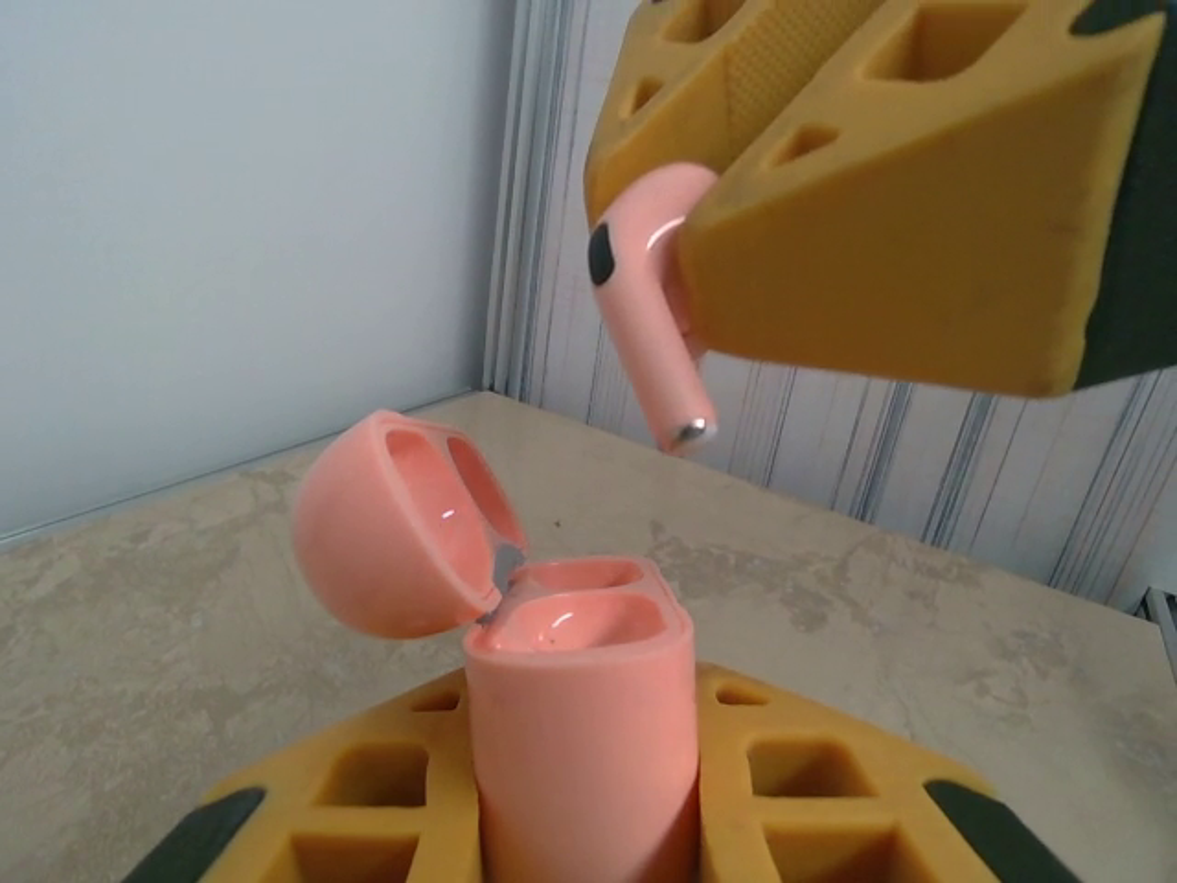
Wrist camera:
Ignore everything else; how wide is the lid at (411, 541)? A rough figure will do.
About 20 mm across.
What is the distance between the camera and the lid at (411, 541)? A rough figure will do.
57 mm from the camera.
